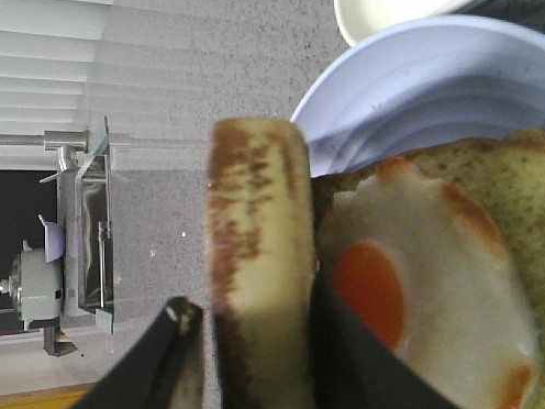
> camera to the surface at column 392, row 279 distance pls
It's about 18.1 cm away.
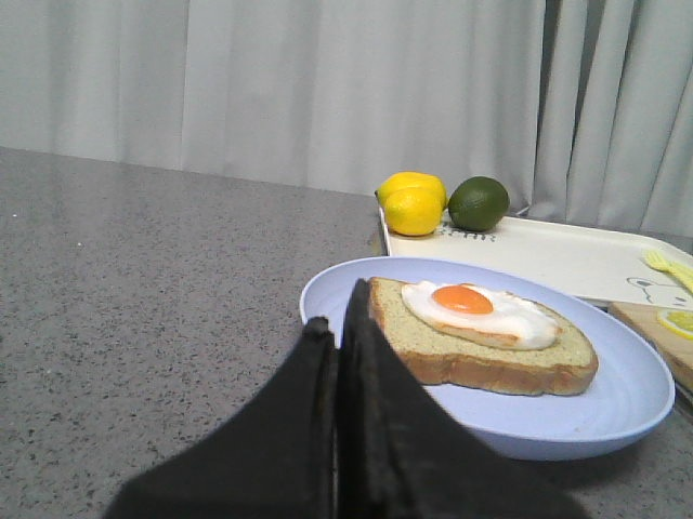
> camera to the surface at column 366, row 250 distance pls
It's about 54.8 cm away.
